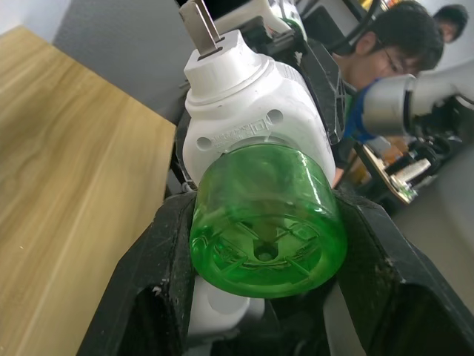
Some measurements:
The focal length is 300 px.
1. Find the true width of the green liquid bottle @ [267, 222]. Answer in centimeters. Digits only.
3.8
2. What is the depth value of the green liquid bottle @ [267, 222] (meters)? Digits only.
0.071
